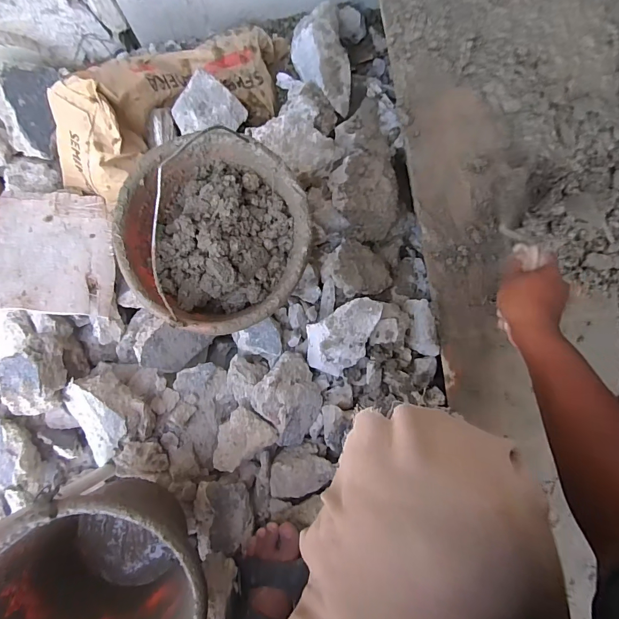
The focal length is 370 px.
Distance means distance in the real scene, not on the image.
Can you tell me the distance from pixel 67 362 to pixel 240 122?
0.506 metres

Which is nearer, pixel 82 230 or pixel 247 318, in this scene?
pixel 247 318

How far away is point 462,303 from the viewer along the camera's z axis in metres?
0.630

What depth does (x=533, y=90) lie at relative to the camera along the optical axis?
61.3 centimetres

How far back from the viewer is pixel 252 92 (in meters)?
0.742

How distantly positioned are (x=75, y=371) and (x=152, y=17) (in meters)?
0.674

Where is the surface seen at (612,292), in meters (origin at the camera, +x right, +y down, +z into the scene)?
(0.504, -0.022, 0.668)

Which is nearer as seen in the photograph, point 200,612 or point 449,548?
point 449,548

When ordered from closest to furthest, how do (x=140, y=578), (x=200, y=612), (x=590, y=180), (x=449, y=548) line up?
1. (x=449, y=548)
2. (x=200, y=612)
3. (x=140, y=578)
4. (x=590, y=180)

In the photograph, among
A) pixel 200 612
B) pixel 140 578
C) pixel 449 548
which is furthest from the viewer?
pixel 140 578

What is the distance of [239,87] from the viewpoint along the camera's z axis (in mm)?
731

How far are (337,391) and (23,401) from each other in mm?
514

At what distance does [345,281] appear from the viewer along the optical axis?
2.101ft

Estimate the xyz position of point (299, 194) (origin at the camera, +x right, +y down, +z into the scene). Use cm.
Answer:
(-1.6, -14.0, 47.9)

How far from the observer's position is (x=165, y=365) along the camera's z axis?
1.966 feet

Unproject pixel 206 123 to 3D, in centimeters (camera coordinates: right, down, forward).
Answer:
(-17.8, -31.0, 65.1)

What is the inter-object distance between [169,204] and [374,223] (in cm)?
33.1

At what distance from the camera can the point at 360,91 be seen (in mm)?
806

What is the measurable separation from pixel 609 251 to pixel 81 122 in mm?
844

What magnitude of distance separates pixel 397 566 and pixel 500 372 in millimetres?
525

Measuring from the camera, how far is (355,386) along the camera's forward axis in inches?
24.87

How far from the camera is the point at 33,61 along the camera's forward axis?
0.731m
